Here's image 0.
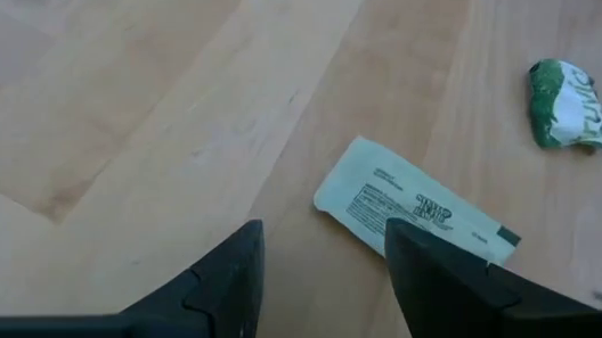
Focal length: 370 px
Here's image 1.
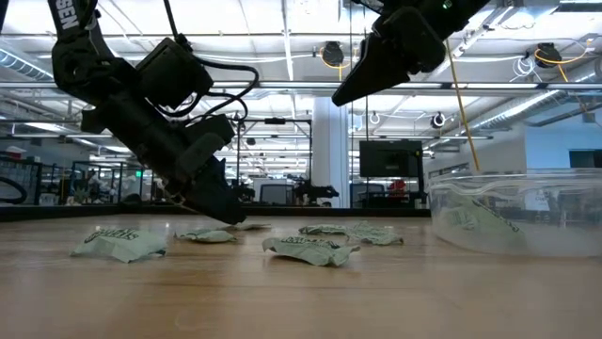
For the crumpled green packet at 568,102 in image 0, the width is 30 mm.
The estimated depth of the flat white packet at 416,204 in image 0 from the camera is 120 mm.
